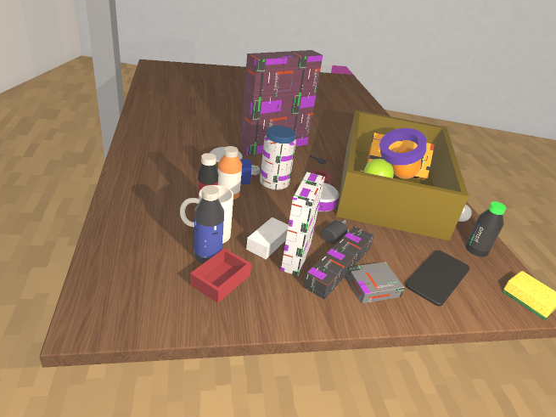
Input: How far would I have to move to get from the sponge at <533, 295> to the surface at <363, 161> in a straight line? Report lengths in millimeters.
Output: 573 millimeters
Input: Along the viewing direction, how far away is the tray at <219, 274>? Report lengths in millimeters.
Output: 799 millimeters
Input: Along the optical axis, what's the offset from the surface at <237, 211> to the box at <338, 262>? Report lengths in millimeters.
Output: -162 millimeters
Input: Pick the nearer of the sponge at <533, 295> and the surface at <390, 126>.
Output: the sponge at <533, 295>
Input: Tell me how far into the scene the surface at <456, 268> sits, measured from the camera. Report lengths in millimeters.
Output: 888 millimeters
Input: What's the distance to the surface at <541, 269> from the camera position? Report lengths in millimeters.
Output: 2446 millimeters
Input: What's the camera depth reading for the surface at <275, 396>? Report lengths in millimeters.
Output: 1617 millimeters
